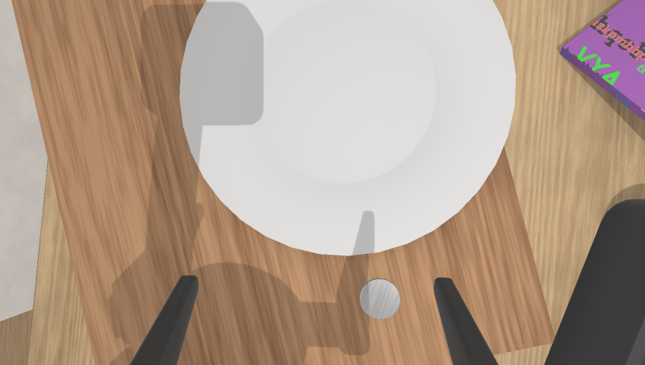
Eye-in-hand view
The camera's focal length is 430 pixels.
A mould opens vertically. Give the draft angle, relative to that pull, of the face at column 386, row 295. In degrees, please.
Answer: About 90 deg
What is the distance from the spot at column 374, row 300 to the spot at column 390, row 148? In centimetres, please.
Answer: About 10 centimeters
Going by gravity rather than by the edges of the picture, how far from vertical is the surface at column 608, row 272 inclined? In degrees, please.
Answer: About 0 deg
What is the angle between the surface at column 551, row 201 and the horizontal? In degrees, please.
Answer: About 0 deg
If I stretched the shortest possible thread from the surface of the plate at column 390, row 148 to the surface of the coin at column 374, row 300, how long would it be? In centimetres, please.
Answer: About 2 centimeters
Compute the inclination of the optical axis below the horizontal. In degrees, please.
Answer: About 84 deg
